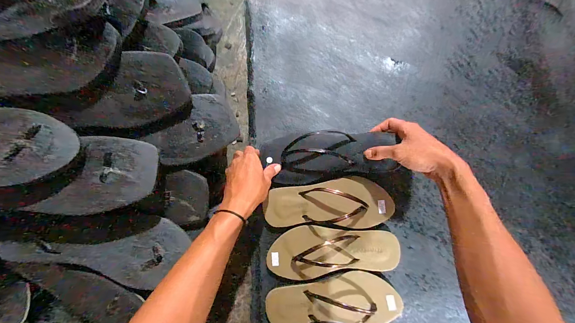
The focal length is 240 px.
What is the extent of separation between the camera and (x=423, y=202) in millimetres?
457

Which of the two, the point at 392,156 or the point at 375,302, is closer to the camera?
the point at 392,156

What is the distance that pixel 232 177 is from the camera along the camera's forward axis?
375mm

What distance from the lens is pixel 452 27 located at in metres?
0.505

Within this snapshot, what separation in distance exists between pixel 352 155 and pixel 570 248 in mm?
398

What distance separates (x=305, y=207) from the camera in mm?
455

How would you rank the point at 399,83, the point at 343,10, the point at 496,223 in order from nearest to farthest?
the point at 496,223 → the point at 399,83 → the point at 343,10

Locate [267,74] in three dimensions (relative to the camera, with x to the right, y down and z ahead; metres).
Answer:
(-0.043, -0.186, 0.517)

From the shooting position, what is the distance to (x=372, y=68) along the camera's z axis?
0.496m

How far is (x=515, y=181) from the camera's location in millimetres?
442

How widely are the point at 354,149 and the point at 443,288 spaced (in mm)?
296

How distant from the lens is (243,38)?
0.535m

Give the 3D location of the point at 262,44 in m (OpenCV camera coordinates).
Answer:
(-0.055, -0.255, 0.528)

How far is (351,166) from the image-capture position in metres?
0.447

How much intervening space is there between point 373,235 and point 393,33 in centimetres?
41.2

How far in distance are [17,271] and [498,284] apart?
641 mm

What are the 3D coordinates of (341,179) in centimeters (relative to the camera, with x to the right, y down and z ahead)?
(10.1, 3.3, 45.3)

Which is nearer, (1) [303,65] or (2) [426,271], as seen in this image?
(2) [426,271]

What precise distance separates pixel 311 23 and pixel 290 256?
494mm

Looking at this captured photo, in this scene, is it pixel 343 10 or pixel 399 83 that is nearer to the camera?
pixel 399 83

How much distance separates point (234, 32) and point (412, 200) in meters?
0.509

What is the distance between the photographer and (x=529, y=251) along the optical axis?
44.1cm

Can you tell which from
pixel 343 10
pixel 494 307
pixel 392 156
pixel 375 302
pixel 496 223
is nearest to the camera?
pixel 494 307
